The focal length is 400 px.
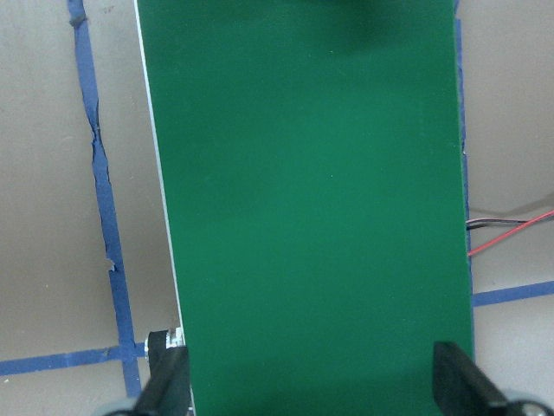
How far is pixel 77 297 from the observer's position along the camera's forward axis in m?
0.26

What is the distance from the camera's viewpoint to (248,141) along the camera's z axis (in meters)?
0.19

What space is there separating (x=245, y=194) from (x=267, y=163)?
0.02m

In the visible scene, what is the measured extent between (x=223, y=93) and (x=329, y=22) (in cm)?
6.0

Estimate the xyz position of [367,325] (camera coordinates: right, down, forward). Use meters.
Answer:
(0.046, 0.060, 0.207)

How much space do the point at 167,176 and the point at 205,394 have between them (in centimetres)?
11.0

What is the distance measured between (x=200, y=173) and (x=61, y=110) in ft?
0.40

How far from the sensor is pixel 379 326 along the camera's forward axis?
0.681 feet

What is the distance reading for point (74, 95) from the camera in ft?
0.82

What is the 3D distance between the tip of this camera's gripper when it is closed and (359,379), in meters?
0.07

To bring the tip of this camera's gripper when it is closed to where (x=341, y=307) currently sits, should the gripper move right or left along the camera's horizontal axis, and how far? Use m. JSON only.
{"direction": "right", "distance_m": 0.020}

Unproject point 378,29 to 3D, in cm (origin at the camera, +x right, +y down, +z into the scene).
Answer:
(4.7, -8.5, 19.1)

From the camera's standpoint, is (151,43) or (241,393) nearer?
(151,43)

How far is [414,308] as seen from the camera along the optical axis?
0.21m

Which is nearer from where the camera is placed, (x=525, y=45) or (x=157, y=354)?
(x=157, y=354)

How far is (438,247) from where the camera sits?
0.673 ft

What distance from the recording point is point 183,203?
19.0cm

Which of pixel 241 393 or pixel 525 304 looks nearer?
pixel 241 393

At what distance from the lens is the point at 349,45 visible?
19.1 centimetres

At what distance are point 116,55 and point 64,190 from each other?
0.296ft

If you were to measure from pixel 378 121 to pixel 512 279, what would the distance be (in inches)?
7.15

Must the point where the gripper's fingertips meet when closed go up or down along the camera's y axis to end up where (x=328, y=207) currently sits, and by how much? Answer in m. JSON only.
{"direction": "up", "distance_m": 0.058}

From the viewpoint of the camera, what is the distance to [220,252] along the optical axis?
0.20 metres

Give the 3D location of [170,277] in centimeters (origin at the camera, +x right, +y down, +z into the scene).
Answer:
(-7.2, 4.6, 26.7)

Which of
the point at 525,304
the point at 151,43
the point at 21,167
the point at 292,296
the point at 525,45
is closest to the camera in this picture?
the point at 151,43

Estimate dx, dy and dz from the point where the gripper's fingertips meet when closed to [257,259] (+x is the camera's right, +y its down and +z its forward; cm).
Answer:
(-2.2, -3.2, 3.7)

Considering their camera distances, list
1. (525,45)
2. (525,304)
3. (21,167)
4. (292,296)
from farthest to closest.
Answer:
(525,304), (525,45), (21,167), (292,296)
